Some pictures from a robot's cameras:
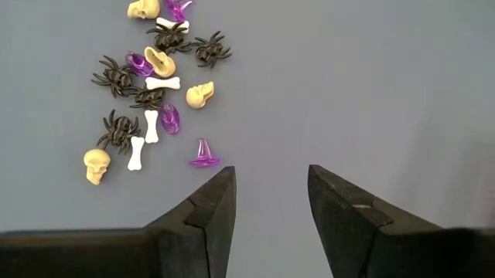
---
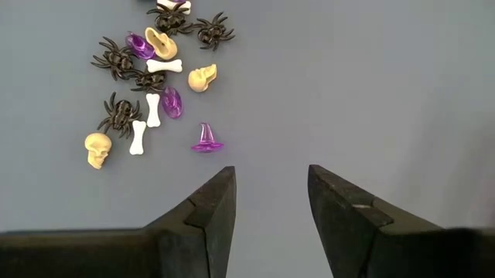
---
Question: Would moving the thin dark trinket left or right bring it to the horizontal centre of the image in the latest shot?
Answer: right

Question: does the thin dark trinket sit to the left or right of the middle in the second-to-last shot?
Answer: left

